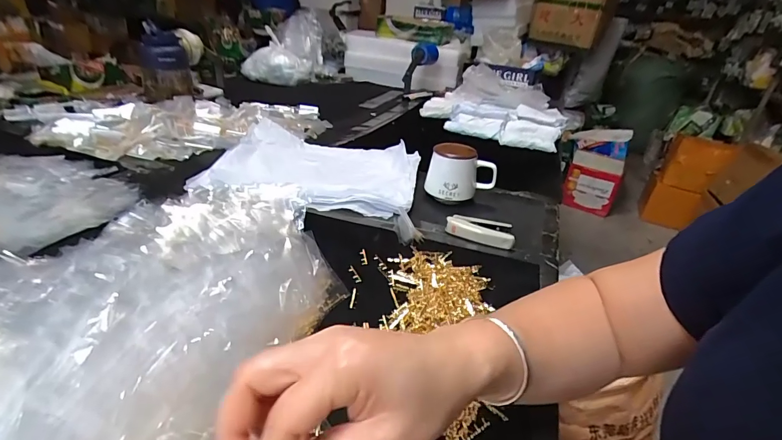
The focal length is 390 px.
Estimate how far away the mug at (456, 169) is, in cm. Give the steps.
Opposite edges: (426, 173), (497, 173)
Actual size ~ 12.4 cm
Size in pixels = 497 - 426 = 71 px
Depth = focal length * actual size / size in pixels = 390 * 12.4 / 71 = 68.1 cm
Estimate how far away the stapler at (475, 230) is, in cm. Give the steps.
Opposite edges: (446, 225), (515, 238)
Actual size ~ 10.7 cm
Size in pixels = sqrt((515 - 446)**2 + (238 - 225)**2) = 70 px
Depth = focal length * actual size / size in pixels = 390 * 10.7 / 70 = 59.6 cm
